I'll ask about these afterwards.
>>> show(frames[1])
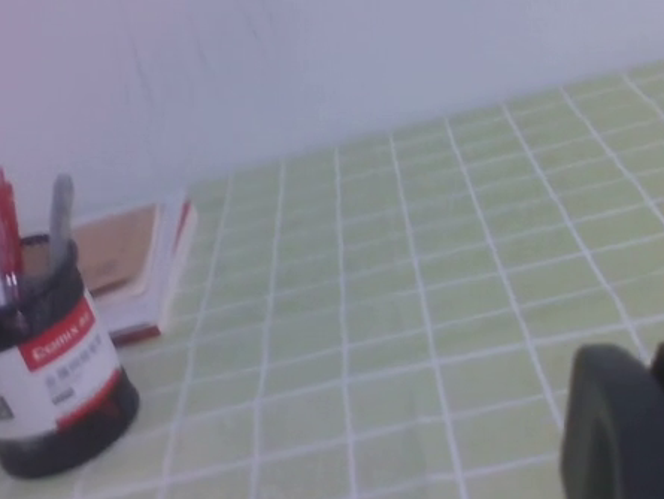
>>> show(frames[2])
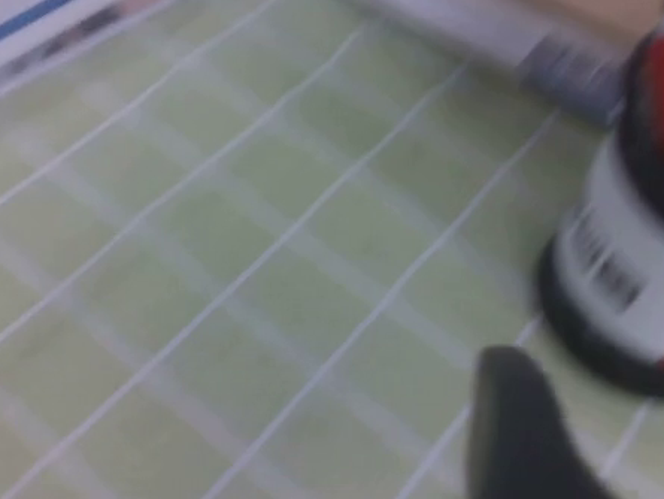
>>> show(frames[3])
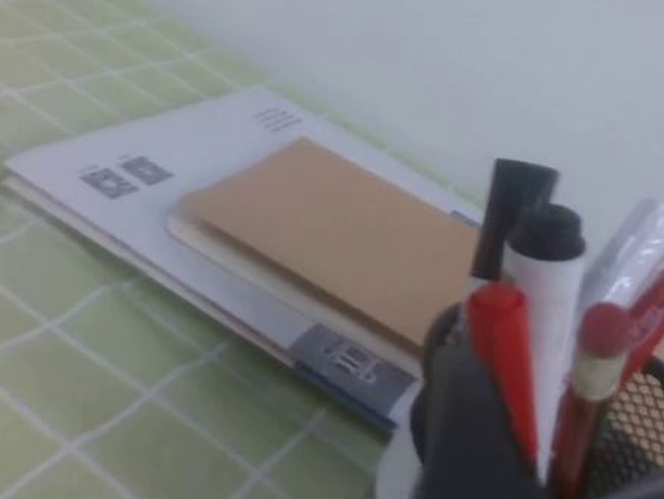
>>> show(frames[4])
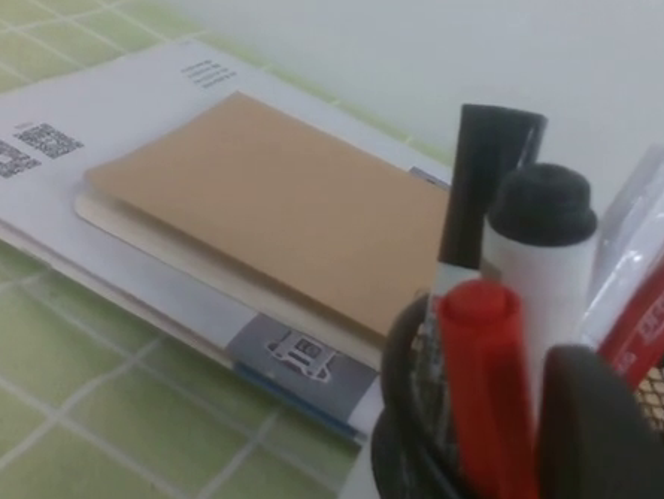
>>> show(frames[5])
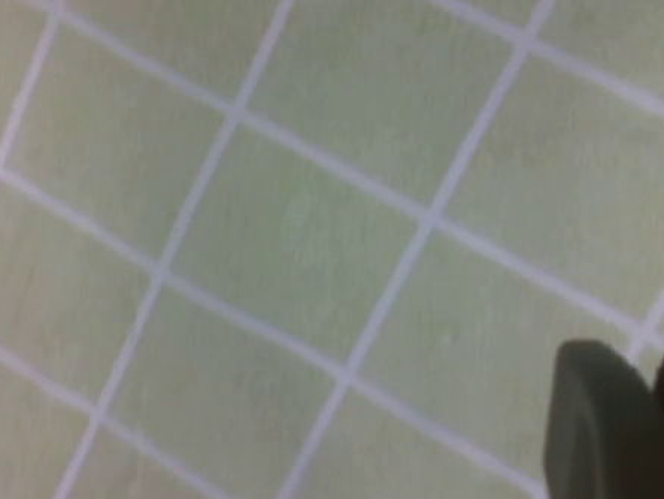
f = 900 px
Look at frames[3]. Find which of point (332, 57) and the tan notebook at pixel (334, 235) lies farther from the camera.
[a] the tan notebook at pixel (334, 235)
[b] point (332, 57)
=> [b] point (332, 57)
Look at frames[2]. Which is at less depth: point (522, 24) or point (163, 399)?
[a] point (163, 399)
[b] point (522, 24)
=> [a] point (163, 399)
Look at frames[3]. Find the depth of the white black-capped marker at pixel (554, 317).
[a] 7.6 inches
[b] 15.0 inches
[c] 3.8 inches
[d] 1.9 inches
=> [a] 7.6 inches
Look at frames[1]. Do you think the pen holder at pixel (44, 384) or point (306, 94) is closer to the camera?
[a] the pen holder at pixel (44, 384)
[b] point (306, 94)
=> [a] the pen holder at pixel (44, 384)
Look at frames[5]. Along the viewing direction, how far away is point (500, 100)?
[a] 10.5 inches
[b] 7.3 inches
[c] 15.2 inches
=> [b] 7.3 inches
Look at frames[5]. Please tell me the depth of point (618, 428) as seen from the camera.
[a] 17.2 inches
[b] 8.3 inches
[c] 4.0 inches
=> [c] 4.0 inches
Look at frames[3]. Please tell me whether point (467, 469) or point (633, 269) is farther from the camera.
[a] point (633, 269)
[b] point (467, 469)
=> [a] point (633, 269)
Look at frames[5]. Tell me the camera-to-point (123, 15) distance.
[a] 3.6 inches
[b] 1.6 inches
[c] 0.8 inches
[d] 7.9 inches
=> [d] 7.9 inches
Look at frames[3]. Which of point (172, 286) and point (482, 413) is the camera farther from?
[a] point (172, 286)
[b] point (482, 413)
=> [a] point (172, 286)
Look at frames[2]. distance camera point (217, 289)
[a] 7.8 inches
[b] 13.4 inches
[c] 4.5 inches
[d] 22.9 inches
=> [b] 13.4 inches
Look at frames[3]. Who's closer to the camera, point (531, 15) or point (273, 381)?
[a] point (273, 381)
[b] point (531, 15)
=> [a] point (273, 381)
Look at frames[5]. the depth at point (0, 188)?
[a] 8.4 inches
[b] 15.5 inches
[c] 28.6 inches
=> [a] 8.4 inches
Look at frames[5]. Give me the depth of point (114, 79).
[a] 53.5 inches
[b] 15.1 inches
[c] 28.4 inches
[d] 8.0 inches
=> [d] 8.0 inches
